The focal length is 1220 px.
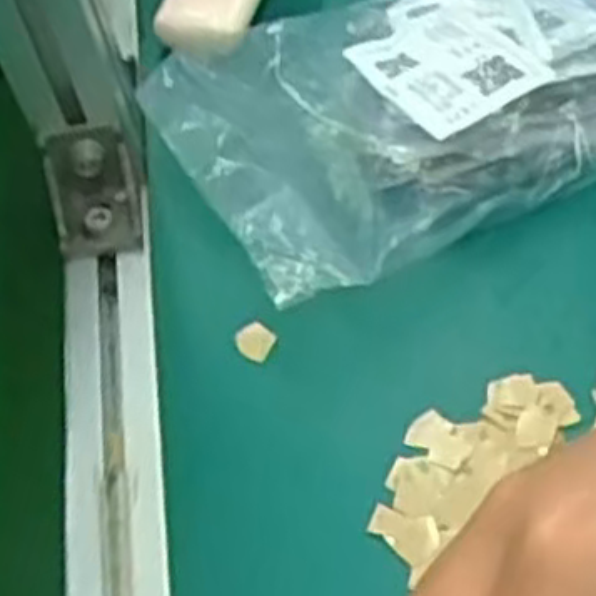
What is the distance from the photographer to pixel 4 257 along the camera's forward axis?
53.5cm

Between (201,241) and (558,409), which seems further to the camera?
(201,241)

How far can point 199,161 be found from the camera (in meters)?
0.514

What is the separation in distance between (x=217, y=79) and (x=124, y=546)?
0.669 feet

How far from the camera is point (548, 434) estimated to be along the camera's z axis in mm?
441

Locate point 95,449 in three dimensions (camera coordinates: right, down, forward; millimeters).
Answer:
(-77, 58, 467)

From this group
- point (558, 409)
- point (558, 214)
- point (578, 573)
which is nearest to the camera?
point (578, 573)

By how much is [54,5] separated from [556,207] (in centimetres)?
21.3

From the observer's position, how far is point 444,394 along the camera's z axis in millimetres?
485

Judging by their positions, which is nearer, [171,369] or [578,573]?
[578,573]

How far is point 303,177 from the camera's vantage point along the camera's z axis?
1.621ft

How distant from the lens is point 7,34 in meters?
0.481

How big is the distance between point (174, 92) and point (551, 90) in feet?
0.522

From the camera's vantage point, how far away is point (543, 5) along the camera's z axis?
529 mm

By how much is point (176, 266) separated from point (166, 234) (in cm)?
1.7

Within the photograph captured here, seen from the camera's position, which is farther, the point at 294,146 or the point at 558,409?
the point at 294,146

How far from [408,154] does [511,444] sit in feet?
0.418

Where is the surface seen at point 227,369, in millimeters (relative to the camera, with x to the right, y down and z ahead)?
(-28, 29, 484)

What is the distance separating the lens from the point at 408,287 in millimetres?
486

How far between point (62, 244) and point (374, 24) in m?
0.167

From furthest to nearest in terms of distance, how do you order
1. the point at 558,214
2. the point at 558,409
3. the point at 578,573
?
the point at 558,214, the point at 558,409, the point at 578,573

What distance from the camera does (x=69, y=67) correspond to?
49.4cm

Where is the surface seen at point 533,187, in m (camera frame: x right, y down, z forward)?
(0.097, -0.045, 0.498)
